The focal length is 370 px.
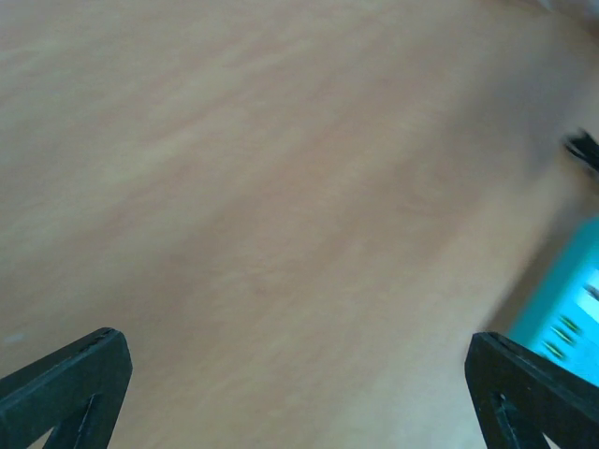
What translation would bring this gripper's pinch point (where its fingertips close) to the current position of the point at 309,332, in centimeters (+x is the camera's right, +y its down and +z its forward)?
(0.8, 3.7, 13.8)

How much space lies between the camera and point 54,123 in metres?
0.263

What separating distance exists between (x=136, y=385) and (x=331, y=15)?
1.127 ft

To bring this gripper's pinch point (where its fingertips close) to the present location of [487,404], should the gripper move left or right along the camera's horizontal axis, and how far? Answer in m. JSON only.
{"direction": "right", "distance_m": 0.044}

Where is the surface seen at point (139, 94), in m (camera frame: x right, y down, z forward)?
(-0.122, -0.099, 0.283)

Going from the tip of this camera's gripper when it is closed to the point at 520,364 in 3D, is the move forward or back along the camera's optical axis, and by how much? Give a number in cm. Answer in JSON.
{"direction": "back", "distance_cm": 2.3}

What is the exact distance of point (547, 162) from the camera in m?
0.314

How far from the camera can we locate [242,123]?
28.5cm

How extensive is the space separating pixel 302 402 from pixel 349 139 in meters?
0.194

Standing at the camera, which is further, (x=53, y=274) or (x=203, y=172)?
(x=203, y=172)

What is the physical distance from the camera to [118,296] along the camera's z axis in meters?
0.226

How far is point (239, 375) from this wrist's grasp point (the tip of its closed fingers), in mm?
141

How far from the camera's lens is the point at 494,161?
12.05 inches

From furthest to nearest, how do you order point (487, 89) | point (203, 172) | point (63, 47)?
point (487, 89)
point (63, 47)
point (203, 172)

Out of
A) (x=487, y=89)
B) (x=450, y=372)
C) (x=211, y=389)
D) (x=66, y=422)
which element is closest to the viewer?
(x=66, y=422)

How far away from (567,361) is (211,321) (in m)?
0.218

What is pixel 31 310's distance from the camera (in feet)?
0.708

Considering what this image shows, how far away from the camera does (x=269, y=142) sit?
28.2 centimetres

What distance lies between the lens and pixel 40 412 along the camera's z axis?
64 millimetres

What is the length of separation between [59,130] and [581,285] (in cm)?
37.5

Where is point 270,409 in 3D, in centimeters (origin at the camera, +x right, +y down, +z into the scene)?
(-1.6, 11.0, 21.4)

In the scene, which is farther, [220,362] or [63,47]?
[63,47]

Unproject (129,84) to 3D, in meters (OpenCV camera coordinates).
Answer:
(-0.130, -0.107, 0.284)

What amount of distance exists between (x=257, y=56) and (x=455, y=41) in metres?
0.196

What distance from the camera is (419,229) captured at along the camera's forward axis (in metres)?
0.272

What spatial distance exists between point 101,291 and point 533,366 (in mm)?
227
